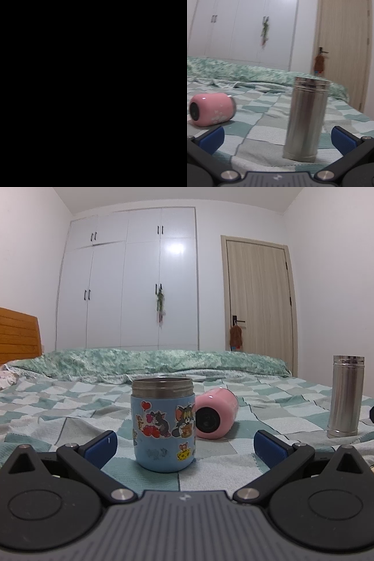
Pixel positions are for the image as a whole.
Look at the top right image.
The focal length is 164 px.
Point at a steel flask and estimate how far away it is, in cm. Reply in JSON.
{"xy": [305, 120], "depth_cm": 25.8}
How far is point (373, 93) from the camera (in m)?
2.12
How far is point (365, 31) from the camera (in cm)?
221.2
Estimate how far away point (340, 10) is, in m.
2.22
